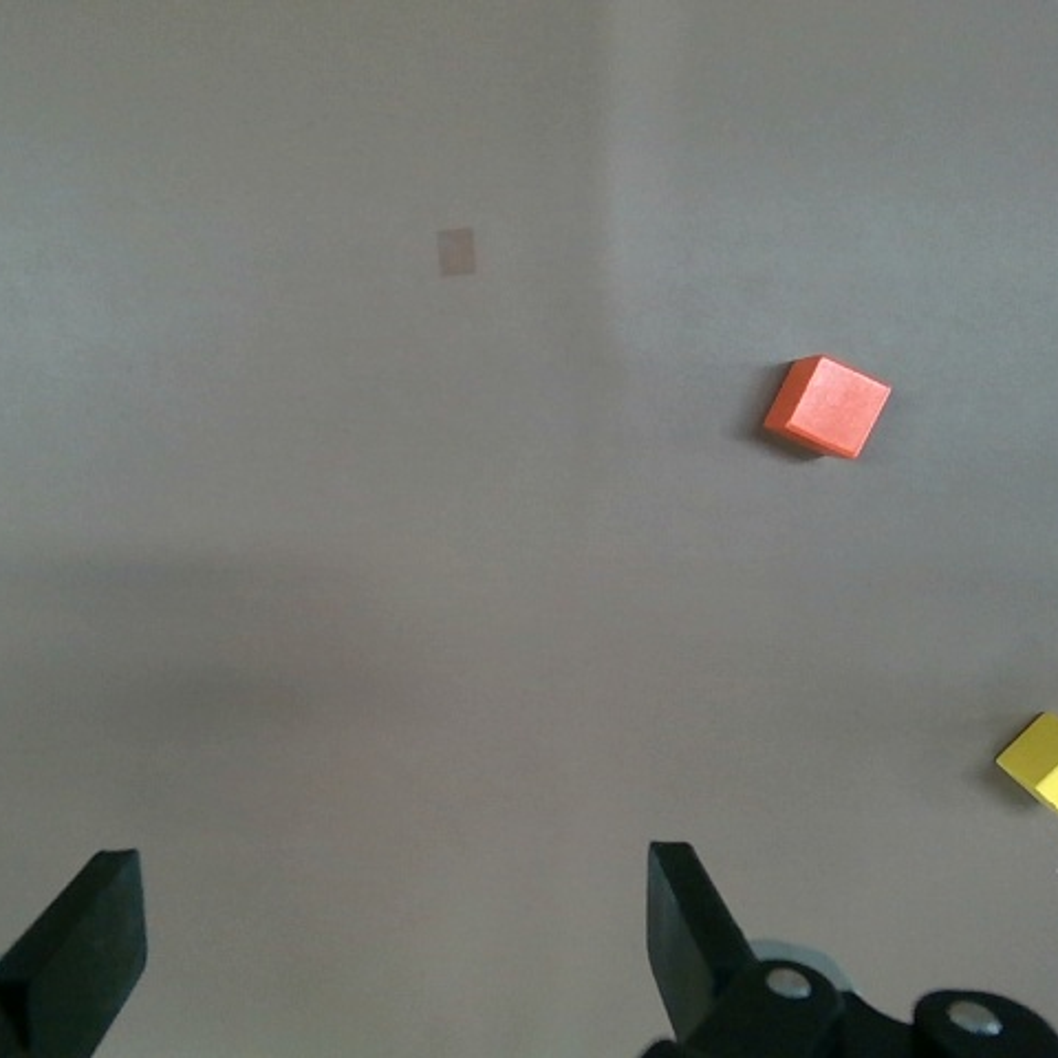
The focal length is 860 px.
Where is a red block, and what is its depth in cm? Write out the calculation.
Position in the image: (827, 406)
Endpoints: (782, 384), (871, 428)
Span in the image = √((871 - 782)² + (428 - 384)²) = 99 px
Actual span ≈ 6.0 cm
Depth = focal length · actual span / span in the image = 860 · 6.0 / 99 = 52.1 cm
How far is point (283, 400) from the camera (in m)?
0.58
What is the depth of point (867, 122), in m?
0.54
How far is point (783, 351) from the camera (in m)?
0.56
